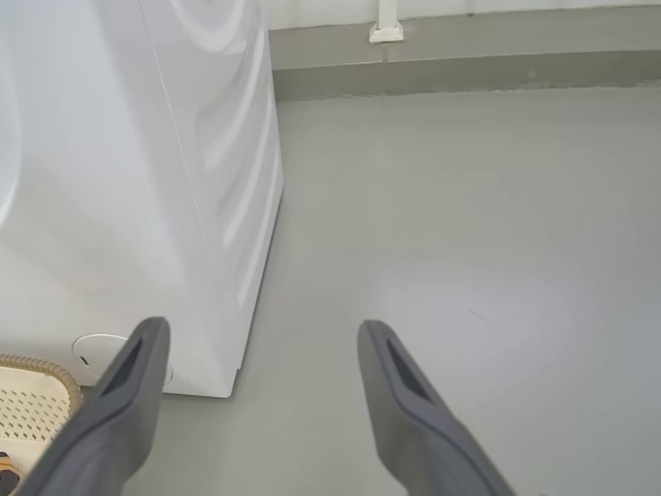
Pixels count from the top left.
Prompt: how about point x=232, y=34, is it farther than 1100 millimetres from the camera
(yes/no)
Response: no

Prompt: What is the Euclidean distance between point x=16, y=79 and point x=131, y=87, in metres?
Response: 0.069 metres

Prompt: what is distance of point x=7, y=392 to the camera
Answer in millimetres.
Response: 425 millimetres

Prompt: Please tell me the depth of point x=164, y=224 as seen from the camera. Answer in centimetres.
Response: 32.1 centimetres

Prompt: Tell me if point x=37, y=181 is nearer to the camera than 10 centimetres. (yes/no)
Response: no

